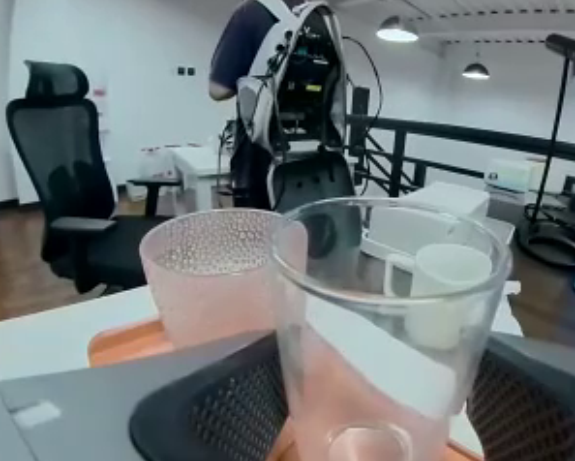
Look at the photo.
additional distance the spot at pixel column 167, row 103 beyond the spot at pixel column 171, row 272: 308.6 cm
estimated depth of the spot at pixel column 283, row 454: 13.6 cm
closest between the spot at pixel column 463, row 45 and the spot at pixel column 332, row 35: the spot at pixel column 332, row 35
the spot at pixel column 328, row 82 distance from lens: 82.7 cm
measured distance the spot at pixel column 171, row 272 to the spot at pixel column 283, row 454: 10.4 cm
